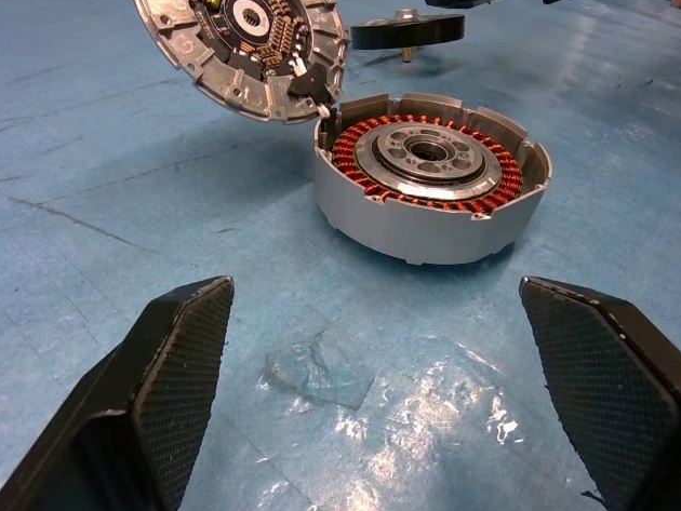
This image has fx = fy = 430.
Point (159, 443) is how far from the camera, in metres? Around 0.065 metres.
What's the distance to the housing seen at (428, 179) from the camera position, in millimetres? Around 161 millimetres.
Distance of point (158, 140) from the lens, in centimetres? Around 21.6 centimetres.
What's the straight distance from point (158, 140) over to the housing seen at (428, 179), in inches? Around 5.5 inches.
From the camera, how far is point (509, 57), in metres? Around 0.353 metres.
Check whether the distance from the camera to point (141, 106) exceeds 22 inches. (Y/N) N.
